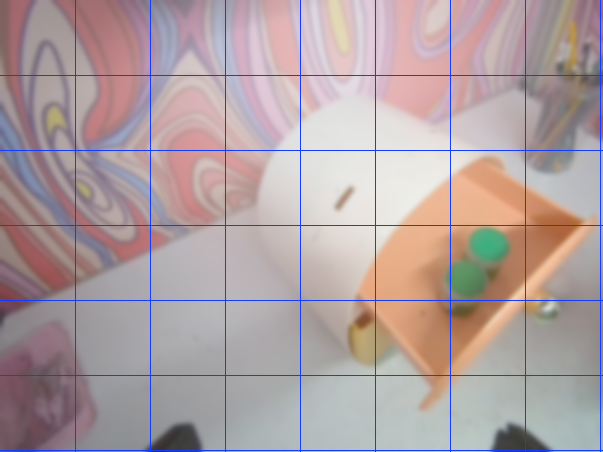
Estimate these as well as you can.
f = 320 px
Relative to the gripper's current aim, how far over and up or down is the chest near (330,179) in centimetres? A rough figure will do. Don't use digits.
left by one centimetre, up by two centimetres
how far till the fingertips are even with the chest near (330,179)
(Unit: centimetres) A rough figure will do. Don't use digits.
twenty-two centimetres
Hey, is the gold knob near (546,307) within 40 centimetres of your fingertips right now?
yes
